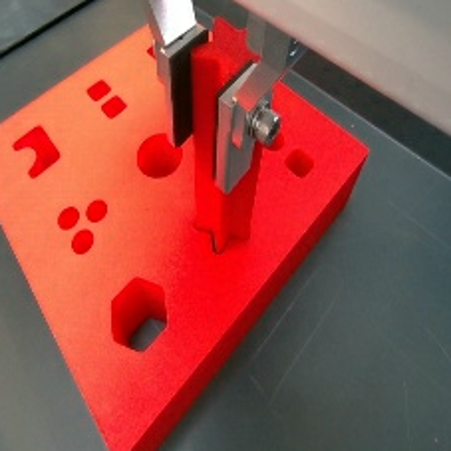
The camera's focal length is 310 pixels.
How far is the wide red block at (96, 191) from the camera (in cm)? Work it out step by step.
Physical size ≈ 23.4 cm
Edge pixels: (7, 122), (256, 316)
Apparent size = sqrt((256 - 7)^2 + (316 - 122)^2) = 316 px
Depth = focal length * physical size / apparent size = 310 * 23.4 / 316 = 23.0 cm
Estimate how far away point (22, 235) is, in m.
0.209
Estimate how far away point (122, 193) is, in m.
0.221
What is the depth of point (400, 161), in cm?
28.4
